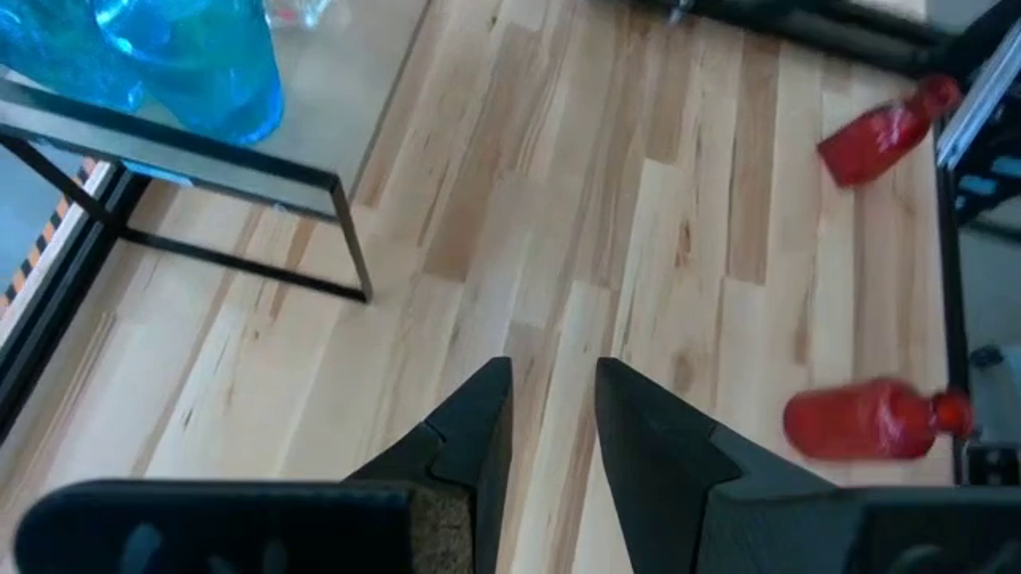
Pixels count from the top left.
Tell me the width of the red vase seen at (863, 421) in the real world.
2.1 inches.
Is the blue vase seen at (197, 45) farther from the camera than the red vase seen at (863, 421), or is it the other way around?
The red vase.
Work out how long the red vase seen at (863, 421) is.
5.1 inches.
